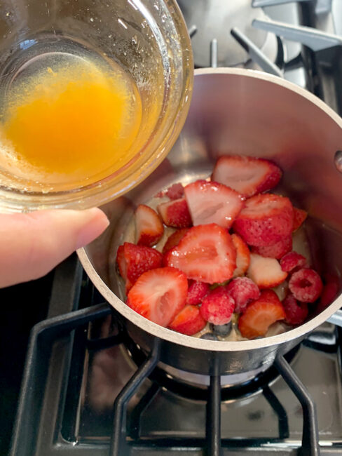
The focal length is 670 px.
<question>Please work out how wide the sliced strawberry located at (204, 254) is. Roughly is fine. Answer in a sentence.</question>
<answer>The sliced strawberry located at (204, 254) measures 3 cm across.</answer>
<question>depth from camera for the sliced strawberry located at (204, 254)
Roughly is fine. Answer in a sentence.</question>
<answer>From the viewpoint of this photo, the sliced strawberry located at (204, 254) is 36 cm away.</answer>
